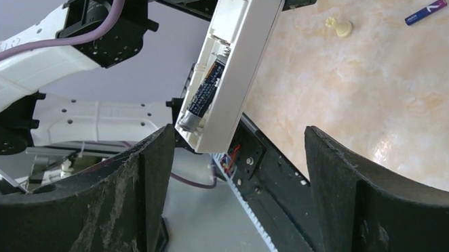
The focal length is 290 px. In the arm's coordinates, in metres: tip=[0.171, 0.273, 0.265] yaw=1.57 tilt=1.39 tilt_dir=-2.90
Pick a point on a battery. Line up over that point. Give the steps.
Battery: at (205, 93)
Spot straight below the gripper: (444, 172)
Error right in the image ≈ -0.004 m
Error up in the image ≈ 0.018 m
Image right, in the arm's axes = (cos(yaw), sin(yaw)) = (cos(1.57), sin(1.57)) = (0.001, 1.000)
Image up, in the arm's axes = (-sin(yaw), cos(yaw)) = (-1.000, 0.001)
Move = error right * image right + error up * image up = -0.004 * (0.001, 1.000) + 0.018 * (-1.000, 0.001) = (-0.018, -0.004) m
Goal = tip + move = (0.171, 0.273) + (-0.018, -0.004) = (0.153, 0.269) m
Length of the move = sqrt((-0.018)^2 + (-0.004)^2) = 0.018 m
Lined up before moving (within 0.02 m)? 0.018 < 0.02, so yes
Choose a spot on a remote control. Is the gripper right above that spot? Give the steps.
Remote control: at (257, 2)
Spot straight below the gripper: (444, 172)
Error right in the image ≈ 0.033 m (measured parallel to the ground, though from here the point appears left of the landing spot)
Error up in the image ≈ 0.053 m
Image right, in the arm's axes = (cos(yaw), sin(yaw)) = (cos(1.57), sin(1.57)) = (0.001, 1.000)
Image up, in the arm's axes = (-sin(yaw), cos(yaw)) = (-1.000, 0.001)
Move = error right * image right + error up * image up = 0.033 * (0.001, 1.000) + 0.053 * (-1.000, 0.001) = (-0.053, 0.033) m
Goal = tip + move = (0.171, 0.273) + (-0.053, 0.033) = (0.118, 0.306) m
Length of the move = sqrt((-0.053)^2 + 0.033^2) = 0.062 m
Lined up (within 0.02 m)? 0.062 >= 0.02, so no
